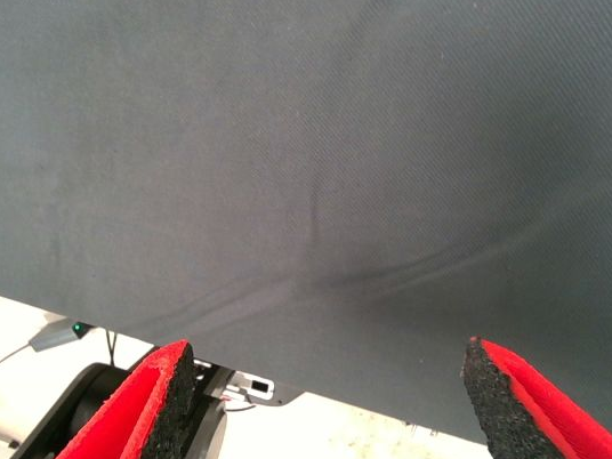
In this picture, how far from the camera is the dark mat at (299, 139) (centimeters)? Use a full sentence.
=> The range from the camera to the dark mat at (299, 139) is 16.1 cm.
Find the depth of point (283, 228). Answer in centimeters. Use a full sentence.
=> The z-distance from the camera to point (283, 228) is 17.5 cm.
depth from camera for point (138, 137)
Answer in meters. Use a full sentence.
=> Measured from the camera, point (138, 137) is 0.171 m away.
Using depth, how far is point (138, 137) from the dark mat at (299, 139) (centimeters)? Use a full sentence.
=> The Euclidean distance from point (138, 137) to the dark mat at (299, 139) measures 6.4 cm.
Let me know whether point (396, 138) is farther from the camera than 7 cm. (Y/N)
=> Y
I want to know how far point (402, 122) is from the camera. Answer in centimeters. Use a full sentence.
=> In camera coordinates, point (402, 122) has a depth of 15.2 cm.
